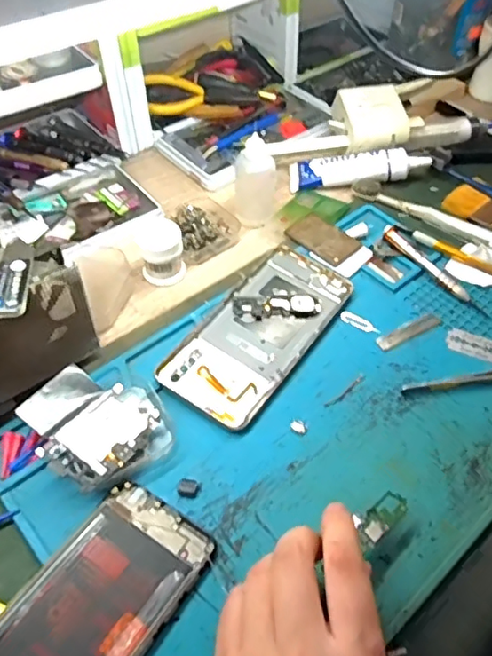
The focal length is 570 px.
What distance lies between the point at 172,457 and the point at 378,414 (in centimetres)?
14.0

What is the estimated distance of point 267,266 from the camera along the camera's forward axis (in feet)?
1.534

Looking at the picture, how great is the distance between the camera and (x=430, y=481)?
353mm

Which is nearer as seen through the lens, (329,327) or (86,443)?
(86,443)

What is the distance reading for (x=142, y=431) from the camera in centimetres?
36.7

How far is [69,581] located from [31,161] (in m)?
0.389

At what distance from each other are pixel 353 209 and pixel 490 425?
0.805ft

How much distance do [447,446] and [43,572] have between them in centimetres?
25.1

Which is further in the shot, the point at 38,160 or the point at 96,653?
the point at 38,160

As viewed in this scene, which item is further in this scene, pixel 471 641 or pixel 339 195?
pixel 339 195

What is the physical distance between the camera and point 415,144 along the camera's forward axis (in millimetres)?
560

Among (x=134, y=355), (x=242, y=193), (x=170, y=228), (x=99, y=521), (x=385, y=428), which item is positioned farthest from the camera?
(x=242, y=193)

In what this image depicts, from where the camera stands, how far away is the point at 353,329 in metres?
0.435

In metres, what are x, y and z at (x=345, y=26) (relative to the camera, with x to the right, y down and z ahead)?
(0.139, -0.420, 0.776)

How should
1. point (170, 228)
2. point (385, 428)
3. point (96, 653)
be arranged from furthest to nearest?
point (170, 228) > point (385, 428) > point (96, 653)

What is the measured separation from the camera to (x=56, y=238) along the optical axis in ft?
1.649

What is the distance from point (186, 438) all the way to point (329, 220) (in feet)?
0.817

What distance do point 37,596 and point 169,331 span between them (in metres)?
0.191

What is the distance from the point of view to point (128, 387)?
39.4cm

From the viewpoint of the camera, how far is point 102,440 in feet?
1.179

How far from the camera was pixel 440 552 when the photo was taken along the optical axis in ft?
1.072

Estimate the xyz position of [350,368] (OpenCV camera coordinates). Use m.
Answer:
(0.076, 0.029, 0.411)

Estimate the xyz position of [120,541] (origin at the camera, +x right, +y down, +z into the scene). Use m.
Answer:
(-0.069, 0.119, 0.329)
